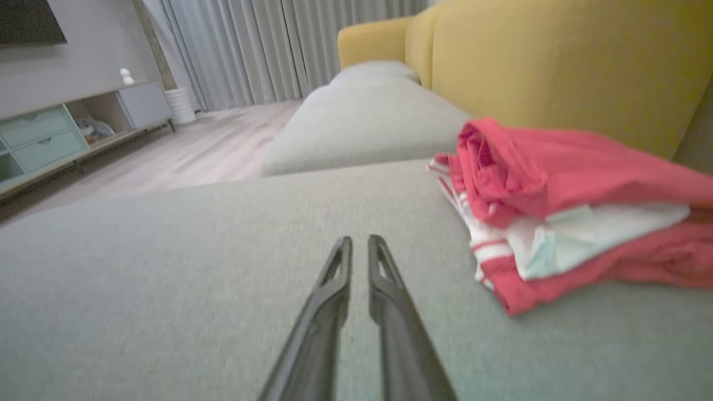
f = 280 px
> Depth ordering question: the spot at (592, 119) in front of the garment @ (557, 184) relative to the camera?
no
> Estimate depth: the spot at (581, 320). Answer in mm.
164 millimetres
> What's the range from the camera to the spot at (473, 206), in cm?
21.4 centimetres
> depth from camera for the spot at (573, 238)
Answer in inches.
6.6 inches
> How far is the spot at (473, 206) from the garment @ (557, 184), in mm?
56 millimetres
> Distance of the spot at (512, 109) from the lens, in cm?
56.7 centimetres
